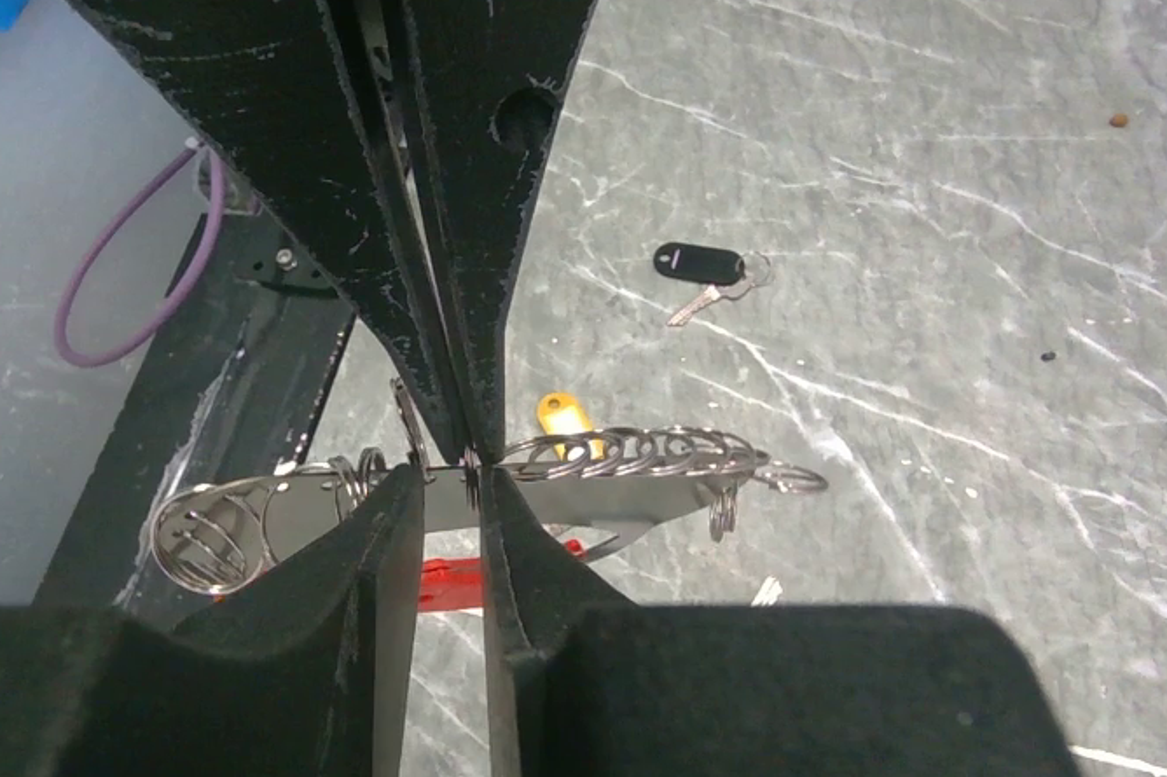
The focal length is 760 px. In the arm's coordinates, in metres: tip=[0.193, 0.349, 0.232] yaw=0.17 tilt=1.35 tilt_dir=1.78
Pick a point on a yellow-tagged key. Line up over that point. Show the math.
Yellow-tagged key: pixel (563, 414)
Going straight down, the gripper lands at: (548, 650)
Error right in the picture ≈ 0.013 m
Error up in the picture ≈ 0.116 m
Picture right, in the arm's axes = (cos(yaw), sin(yaw)) = (cos(0.17), sin(0.17)) = (0.986, 0.169)
Picture up, in the arm's axes = (-sin(yaw), cos(yaw)) = (-0.169, 0.986)
Move = error right × picture right + error up × picture up = 0.013 × (0.986, 0.169) + 0.116 × (-0.169, 0.986) = (-0.007, 0.117) m
New position = tip + move = (0.193, 0.349) + (-0.007, 0.117) = (0.186, 0.466) m
Length of the move = √((-0.007)² + 0.117²) = 0.117 m
Lined up before moving (within 0.02 m)? 0.117 ≥ 0.02, so no
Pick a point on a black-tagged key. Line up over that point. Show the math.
Black-tagged key: pixel (692, 262)
Going straight down, the gripper lands at: (548, 650)
Error right in the picture ≈ 0.089 m
Error up in the picture ≈ 0.201 m
Picture right, in the arm's axes = (cos(yaw), sin(yaw)) = (cos(0.17), sin(0.17)) = (0.986, 0.169)
Picture up, in the arm's axes = (-sin(yaw), cos(yaw)) = (-0.169, 0.986)
Move = error right × picture right + error up × picture up = 0.089 × (0.986, 0.169) + 0.201 × (-0.169, 0.986) = (0.054, 0.213) m
New position = tip + move = (0.193, 0.349) + (0.054, 0.213) = (0.247, 0.562) m
Length of the move = √(0.054² + 0.213²) = 0.220 m
Lined up before moving (within 0.02 m)? 0.220 ≥ 0.02, so no
